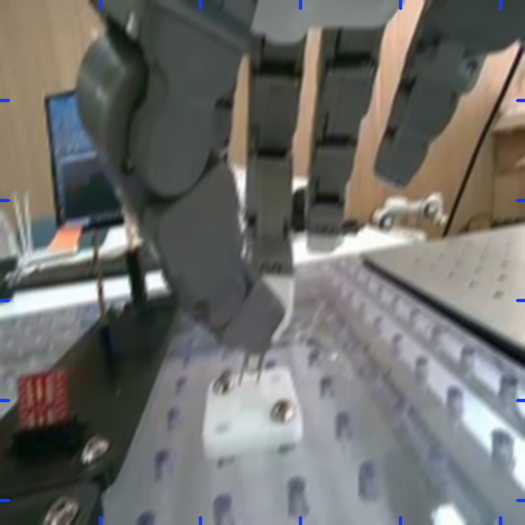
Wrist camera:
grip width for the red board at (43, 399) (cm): 1.9
